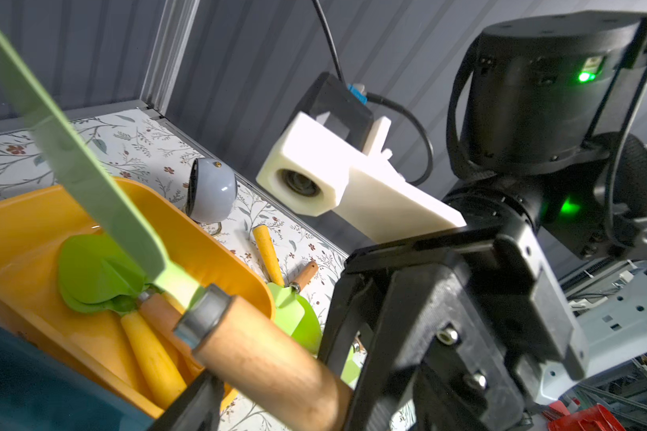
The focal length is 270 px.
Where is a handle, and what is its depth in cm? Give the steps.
Pixel: (261, 233)
Endpoints: (258, 225), (278, 285)
Size in the image = sqrt((278 - 258)^2 + (285 - 225)^2) = 63 px
Physical size: about 9.4 cm
Distance = focal length * physical size / size in the image = 270 * 9.4 / 63 = 40.3 cm
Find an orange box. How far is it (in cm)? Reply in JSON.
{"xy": [7, 242], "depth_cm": 23.2}
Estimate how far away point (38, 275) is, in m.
0.25
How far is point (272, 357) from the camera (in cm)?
7.9
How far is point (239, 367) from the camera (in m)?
0.07
